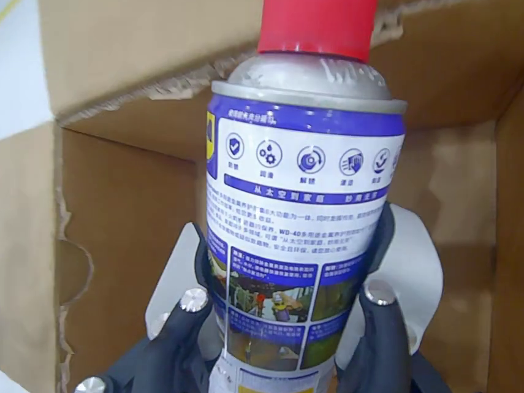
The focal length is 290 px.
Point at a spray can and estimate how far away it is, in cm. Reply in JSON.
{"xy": [304, 130], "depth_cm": 6.9}
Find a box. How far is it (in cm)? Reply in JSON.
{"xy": [508, 22], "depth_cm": 10.4}
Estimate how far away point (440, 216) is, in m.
0.230
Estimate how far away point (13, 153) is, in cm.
23.9
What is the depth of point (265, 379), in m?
0.108
